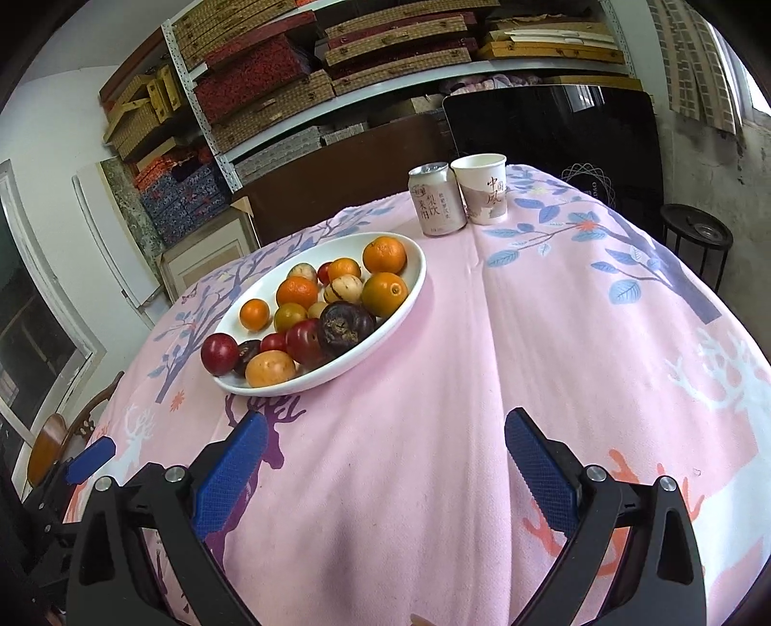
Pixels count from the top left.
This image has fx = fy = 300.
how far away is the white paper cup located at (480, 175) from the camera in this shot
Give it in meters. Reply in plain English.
About 0.306 m.
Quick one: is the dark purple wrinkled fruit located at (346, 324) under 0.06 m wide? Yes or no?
Yes
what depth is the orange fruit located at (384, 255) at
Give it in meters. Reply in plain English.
About 0.300 m.
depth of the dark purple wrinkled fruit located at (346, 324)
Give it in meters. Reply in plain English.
Maybe 0.217 m.
